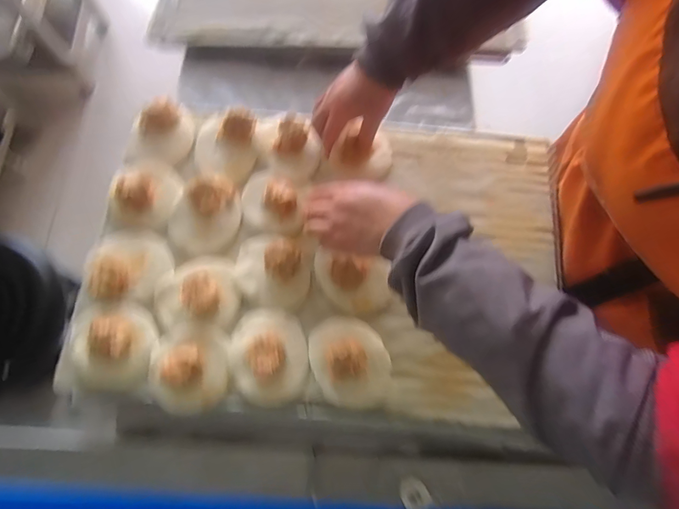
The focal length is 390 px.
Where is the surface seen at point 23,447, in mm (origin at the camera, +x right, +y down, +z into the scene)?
(-366, 224, 449)

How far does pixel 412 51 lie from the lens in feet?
1.361

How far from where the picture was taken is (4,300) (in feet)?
2.646

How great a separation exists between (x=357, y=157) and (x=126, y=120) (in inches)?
66.45

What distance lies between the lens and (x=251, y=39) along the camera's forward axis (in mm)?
654

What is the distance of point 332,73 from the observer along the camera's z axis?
2.163ft

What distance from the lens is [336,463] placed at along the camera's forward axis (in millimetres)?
453

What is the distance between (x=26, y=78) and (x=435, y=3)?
5.327 feet

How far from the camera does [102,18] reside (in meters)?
1.657

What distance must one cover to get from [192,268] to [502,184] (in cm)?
42.7

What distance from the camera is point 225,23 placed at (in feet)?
2.148

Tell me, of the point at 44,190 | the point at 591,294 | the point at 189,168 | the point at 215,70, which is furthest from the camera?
the point at 44,190

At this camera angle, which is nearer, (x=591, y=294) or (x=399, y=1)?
(x=399, y=1)

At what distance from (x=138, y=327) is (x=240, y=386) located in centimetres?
14.0

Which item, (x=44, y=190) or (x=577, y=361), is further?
(x=44, y=190)

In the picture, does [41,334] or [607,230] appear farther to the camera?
[41,334]

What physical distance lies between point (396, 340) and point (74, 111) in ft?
5.672

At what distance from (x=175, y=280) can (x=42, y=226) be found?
149.7 cm

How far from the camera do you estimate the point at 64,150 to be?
1.602m

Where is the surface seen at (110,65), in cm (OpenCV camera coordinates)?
(-95.6, -79.0, 162.1)

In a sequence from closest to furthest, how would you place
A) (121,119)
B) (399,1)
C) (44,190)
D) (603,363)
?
(603,363) < (399,1) < (44,190) < (121,119)

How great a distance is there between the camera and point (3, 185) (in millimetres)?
1444

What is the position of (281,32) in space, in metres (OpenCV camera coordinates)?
(-0.099, -0.377, 0.657)
